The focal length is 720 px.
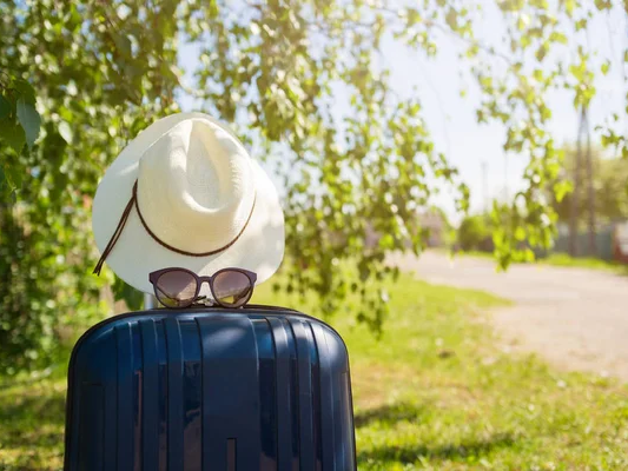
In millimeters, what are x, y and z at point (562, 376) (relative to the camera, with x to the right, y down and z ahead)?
(2167, 1228, 6282)

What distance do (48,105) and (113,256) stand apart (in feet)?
5.34

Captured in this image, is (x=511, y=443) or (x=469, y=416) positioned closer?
(x=511, y=443)

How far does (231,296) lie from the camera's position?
1.91 m

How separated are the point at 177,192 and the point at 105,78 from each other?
164 cm

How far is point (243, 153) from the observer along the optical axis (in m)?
2.26

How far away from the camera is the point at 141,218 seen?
2.16 m

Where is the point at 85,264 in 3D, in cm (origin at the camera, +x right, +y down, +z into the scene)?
(-212, 27, 664)

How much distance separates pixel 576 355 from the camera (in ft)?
24.4

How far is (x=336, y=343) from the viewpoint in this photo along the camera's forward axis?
1719 millimetres

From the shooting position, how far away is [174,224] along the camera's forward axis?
213 cm

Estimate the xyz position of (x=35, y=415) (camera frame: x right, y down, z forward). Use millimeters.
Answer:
(-1924, 1243, 4959)

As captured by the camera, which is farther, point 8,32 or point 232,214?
point 8,32

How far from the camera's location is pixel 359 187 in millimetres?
4971

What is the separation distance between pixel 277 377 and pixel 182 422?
23 centimetres

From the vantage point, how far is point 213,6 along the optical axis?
3.85 metres

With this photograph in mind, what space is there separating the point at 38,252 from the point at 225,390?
5.44 meters

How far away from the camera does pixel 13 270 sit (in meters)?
6.44

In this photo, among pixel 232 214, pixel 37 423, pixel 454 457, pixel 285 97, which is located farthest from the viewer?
pixel 37 423

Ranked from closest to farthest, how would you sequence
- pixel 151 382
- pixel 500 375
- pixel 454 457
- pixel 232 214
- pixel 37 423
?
pixel 151 382
pixel 232 214
pixel 454 457
pixel 37 423
pixel 500 375

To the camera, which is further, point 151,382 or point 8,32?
point 8,32

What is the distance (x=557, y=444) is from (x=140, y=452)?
3.19m

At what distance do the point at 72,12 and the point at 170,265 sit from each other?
6.54 ft
